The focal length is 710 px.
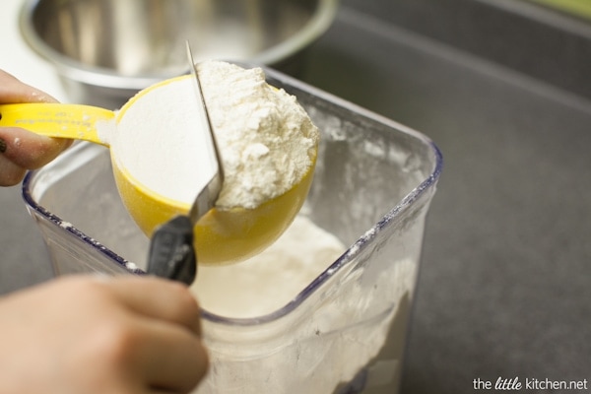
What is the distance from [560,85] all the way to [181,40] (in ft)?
1.64

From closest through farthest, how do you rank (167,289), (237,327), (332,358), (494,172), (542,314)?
(167,289) → (237,327) → (332,358) → (542,314) → (494,172)

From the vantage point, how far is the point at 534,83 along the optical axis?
905 mm

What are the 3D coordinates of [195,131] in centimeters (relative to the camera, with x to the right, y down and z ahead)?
(-6, -4, 41)

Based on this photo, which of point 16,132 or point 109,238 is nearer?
point 16,132

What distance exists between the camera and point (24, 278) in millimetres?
683

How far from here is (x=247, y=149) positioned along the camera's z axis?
1.26ft

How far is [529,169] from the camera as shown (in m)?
0.80

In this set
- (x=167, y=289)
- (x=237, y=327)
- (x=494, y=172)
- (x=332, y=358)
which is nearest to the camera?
(x=167, y=289)

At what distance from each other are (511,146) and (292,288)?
400mm

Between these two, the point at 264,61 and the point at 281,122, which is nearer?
the point at 281,122

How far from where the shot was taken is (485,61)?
93 centimetres

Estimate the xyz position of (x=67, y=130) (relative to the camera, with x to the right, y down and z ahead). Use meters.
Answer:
(-0.14, -0.04, 0.42)

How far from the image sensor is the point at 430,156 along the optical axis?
19.8 inches

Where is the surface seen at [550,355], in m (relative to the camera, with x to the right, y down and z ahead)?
(0.22, 0.14, 0.62)

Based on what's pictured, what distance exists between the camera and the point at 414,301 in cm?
56

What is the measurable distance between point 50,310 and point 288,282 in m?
0.31

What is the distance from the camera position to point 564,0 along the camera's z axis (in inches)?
33.4

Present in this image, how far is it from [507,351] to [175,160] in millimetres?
375

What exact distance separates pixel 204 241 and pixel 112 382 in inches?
6.1

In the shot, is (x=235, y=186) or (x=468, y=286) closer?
(x=235, y=186)

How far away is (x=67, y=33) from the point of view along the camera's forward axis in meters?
0.90

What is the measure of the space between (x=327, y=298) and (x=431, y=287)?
282mm
